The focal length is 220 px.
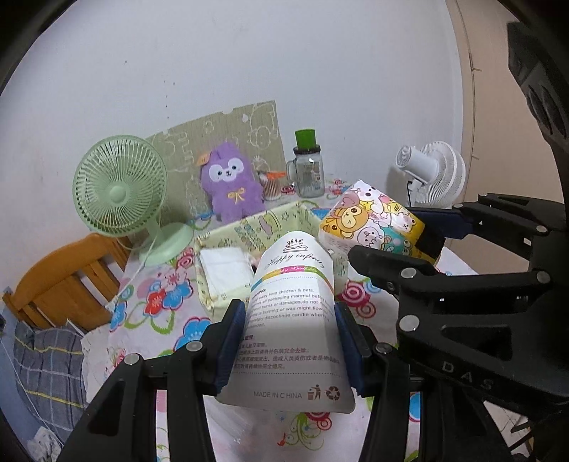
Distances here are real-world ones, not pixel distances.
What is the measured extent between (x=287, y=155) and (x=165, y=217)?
433 millimetres

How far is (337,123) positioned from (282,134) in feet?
0.66

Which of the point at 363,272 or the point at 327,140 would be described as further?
the point at 327,140

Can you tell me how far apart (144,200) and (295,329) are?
419 millimetres

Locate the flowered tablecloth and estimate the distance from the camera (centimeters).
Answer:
(164,302), 37.8 centimeters

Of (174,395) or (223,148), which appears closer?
(174,395)

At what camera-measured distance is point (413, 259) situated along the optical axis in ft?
0.30

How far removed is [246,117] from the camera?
0.54m

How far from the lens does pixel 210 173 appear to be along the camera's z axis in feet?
1.70

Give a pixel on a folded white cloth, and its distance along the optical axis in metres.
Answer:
[223, 269], 0.284 metres

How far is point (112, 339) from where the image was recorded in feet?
1.02

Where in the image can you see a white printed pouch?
(294, 320)

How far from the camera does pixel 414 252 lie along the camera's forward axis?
0.11 metres

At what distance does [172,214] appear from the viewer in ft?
2.00

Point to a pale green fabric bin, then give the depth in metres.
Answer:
(256, 227), 0.380 metres

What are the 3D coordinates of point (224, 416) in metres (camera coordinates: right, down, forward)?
(-0.078, 0.211, 0.207)

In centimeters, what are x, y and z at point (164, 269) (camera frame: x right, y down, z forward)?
(-28.9, 4.9, 46.1)

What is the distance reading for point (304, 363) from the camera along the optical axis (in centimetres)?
7.9

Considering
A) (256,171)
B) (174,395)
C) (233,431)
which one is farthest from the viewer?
(256,171)

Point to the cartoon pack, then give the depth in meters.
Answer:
(373, 220), 0.123 meters

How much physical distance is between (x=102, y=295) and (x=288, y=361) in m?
0.89

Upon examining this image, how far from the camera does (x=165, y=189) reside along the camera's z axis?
1.330 ft
